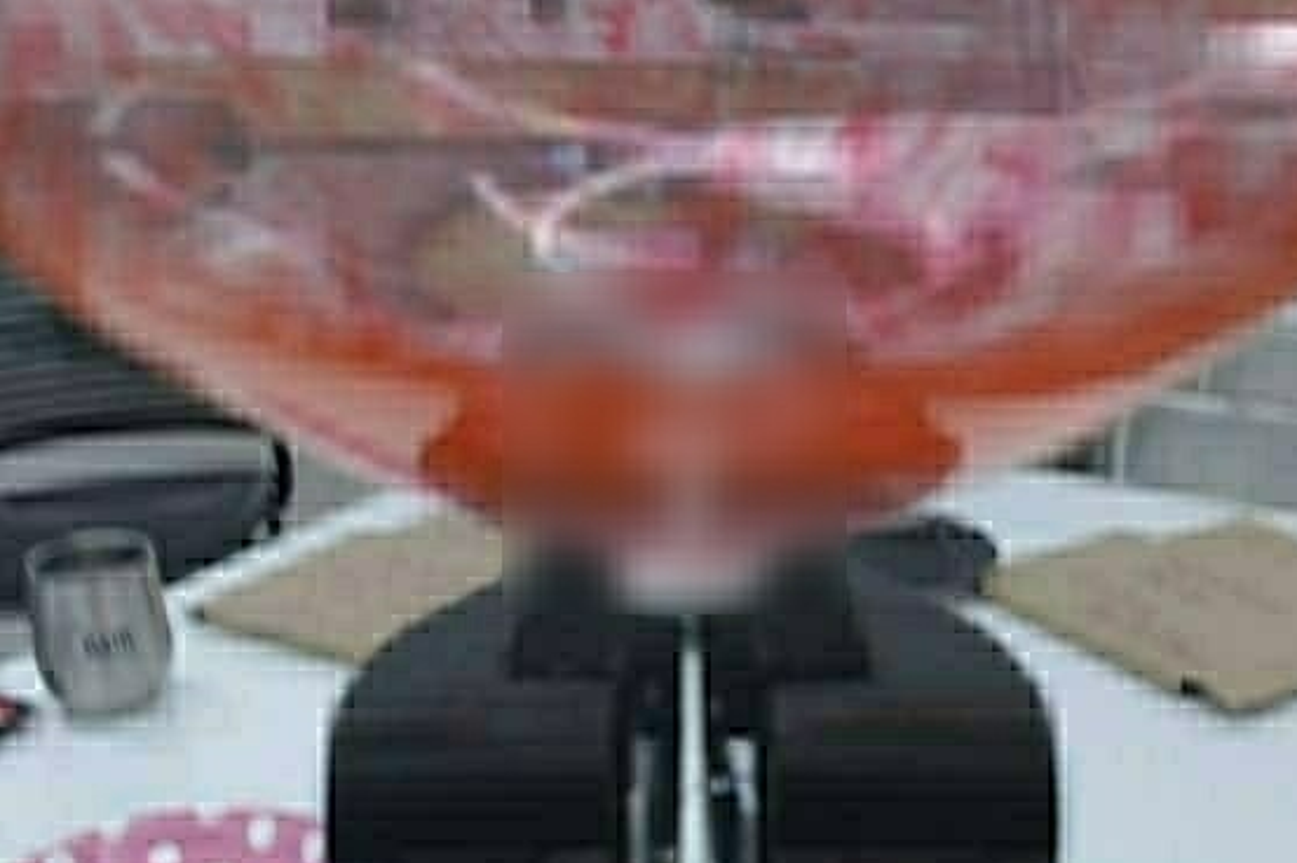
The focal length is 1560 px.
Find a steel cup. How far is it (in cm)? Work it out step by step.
Position in the image: (94, 620)
Opposite edges: (32, 635), (165, 610)
Size in pixels = sqrt((165 - 32)^2 + (635 - 610)^2) = 135 px
True size: about 8.1 cm
Distance from the camera = focal length * true size / size in pixels = 1560 * 8.1 / 135 = 93.6 cm
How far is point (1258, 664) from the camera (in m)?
1.00
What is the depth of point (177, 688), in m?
1.03
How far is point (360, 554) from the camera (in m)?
1.21
